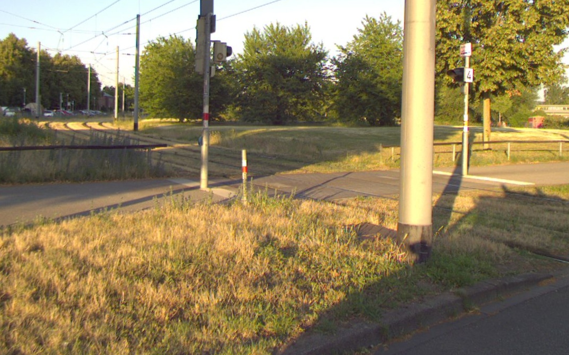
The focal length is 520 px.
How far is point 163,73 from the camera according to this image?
49.6m

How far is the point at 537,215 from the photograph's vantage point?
8845 millimetres

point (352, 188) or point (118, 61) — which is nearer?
point (352, 188)

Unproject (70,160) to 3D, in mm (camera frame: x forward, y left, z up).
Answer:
(12216, 5076, 379)

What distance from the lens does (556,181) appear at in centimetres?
1347

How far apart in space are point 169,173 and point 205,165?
2.72m

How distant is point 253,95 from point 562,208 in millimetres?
41696

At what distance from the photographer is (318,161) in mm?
17603

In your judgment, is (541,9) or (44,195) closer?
(44,195)

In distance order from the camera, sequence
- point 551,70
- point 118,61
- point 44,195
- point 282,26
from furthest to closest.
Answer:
1. point 118,61
2. point 282,26
3. point 551,70
4. point 44,195

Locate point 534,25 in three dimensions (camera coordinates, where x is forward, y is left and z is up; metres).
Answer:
(19.89, -9.44, 5.58)

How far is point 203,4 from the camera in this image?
10399 millimetres

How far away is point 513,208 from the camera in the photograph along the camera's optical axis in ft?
30.9

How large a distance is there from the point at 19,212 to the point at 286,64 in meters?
42.4

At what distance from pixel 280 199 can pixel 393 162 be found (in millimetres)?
9045

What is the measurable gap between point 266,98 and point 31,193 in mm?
40100

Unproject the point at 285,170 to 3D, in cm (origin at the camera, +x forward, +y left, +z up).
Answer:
(1456, -2, 20)

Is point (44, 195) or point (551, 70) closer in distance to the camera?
point (44, 195)

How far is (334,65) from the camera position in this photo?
153 ft

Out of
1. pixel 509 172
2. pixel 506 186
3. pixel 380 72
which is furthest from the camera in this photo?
pixel 380 72

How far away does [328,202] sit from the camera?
29.2 ft

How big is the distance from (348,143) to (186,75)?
2783 cm

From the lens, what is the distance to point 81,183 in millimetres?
10460
